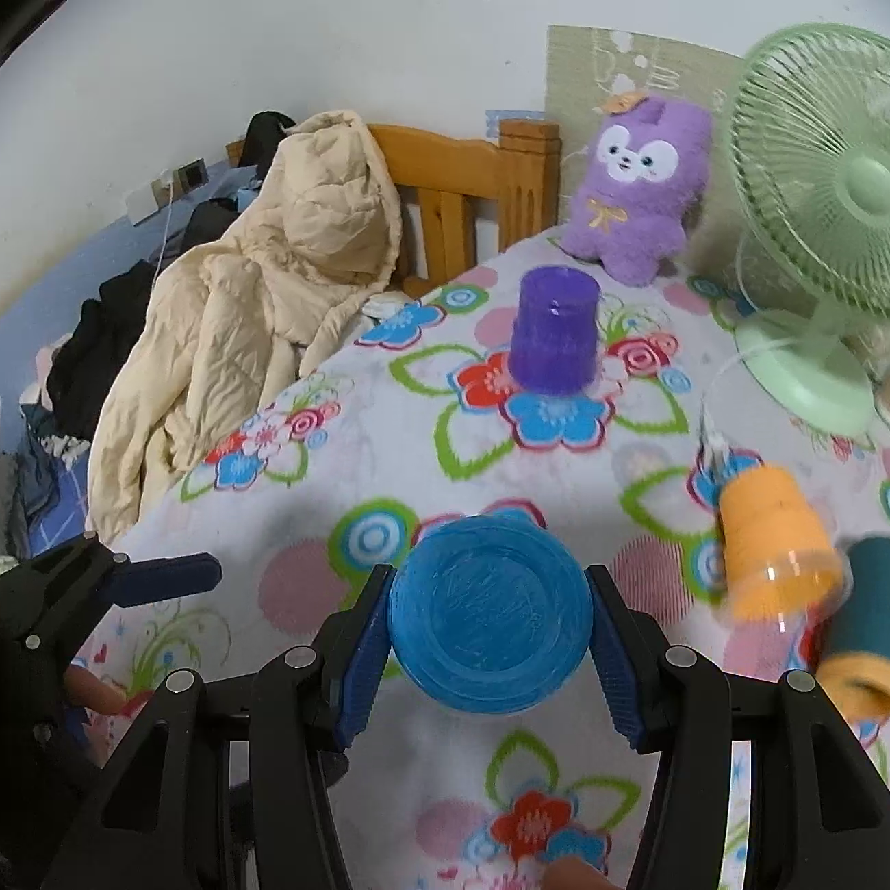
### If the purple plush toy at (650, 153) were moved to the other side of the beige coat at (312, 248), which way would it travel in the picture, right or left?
left

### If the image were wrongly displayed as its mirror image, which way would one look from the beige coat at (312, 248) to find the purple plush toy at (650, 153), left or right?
left

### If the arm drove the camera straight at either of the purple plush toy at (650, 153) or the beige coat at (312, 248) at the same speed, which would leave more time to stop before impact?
the beige coat

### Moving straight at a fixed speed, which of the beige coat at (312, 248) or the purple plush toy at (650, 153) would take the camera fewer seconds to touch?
the purple plush toy

